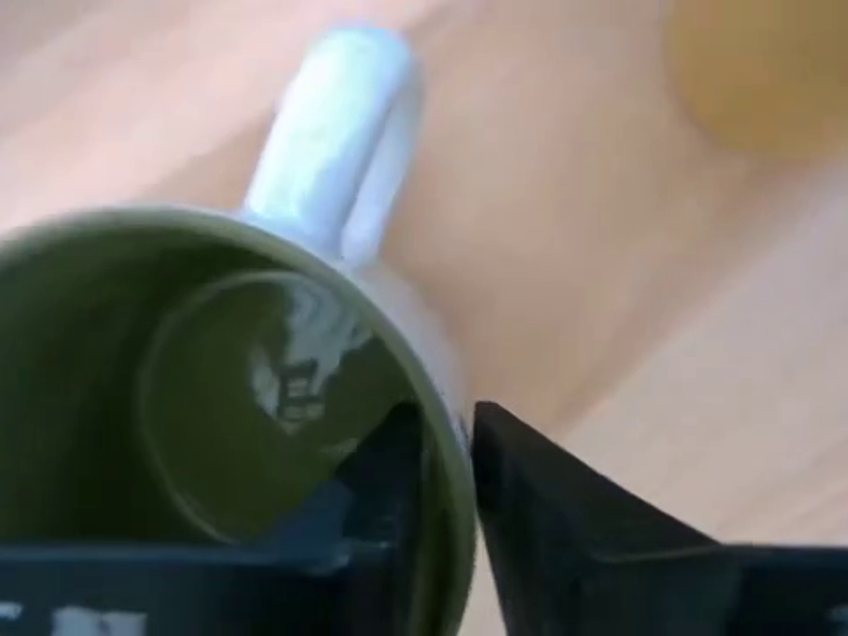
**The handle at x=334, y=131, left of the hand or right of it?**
It's left for the handle at x=334, y=131.

